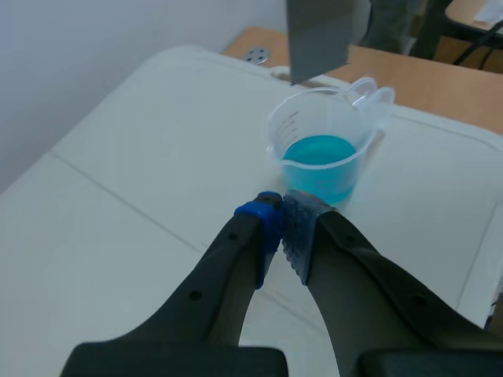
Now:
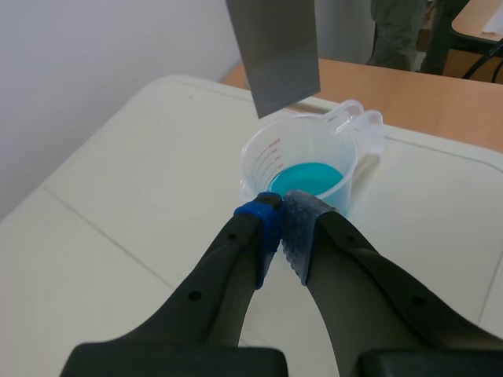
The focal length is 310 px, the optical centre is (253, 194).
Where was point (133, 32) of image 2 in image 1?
out of view
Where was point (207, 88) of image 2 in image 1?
[216, 62]
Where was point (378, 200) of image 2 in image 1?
[384, 171]
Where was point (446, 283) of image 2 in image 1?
[443, 242]
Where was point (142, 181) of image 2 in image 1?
[156, 150]
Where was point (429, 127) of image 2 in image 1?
[422, 110]
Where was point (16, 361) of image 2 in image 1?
[46, 314]
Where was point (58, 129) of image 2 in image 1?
[60, 98]
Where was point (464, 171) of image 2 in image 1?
[461, 147]
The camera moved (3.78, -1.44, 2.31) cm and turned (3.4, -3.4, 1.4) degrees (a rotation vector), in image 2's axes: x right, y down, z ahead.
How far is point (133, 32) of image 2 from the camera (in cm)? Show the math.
In image 1: out of view, so can't triangulate
Depth by eye ≈ 62.1 cm
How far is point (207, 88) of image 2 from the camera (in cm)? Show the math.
In image 1: (216, 62)
Lens distortion: small
Without the rotation = (216, 62) rotated by (-3.4, 3.4, -1.4) degrees = (232, 85)
Disparity in x = 232 - 207 = 25 px
Pixels from centre = 232 - 253 = -21 px
Depth = (focal length · move right - pixels from centre · move ahead) / disparity = (310 · 3.78 - (-21) · 2.31) / 25 = (1171.8 - (-48.51)) / 25 = 1220.31 / 25 = 48.8 cm
